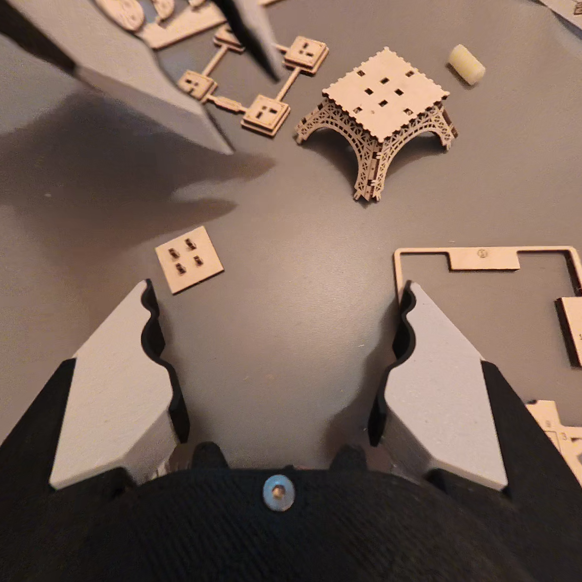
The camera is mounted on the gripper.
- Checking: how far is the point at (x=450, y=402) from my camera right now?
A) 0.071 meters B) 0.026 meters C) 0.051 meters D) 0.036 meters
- A)
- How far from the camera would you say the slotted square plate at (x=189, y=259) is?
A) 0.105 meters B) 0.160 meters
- B)
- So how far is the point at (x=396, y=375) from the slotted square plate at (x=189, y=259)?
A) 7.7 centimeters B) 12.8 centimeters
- B)
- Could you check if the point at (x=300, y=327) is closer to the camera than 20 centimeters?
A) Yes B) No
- A)
